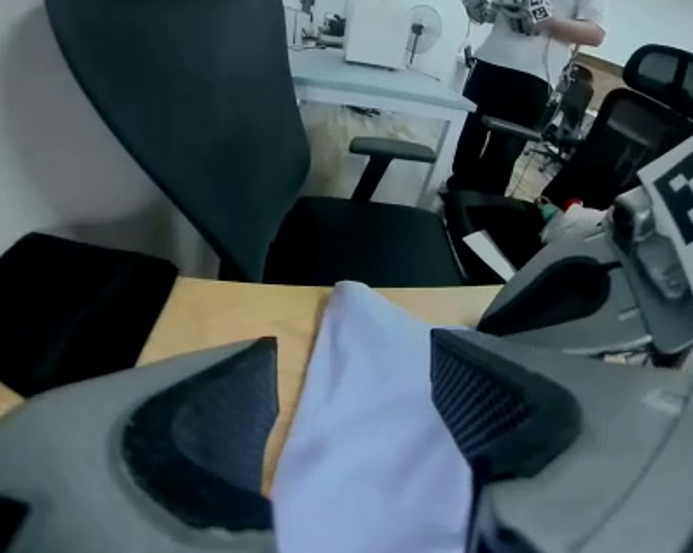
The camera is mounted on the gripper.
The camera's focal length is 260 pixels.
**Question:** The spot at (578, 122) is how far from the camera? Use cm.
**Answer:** About 193.5 cm from the camera.

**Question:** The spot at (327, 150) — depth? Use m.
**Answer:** Approximately 1.912 m.

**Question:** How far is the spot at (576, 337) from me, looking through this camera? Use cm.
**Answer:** 12.7 cm.

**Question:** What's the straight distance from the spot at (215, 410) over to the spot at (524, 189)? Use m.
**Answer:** ~2.967 m

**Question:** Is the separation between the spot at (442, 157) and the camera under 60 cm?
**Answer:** No

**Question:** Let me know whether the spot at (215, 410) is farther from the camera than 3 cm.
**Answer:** Yes

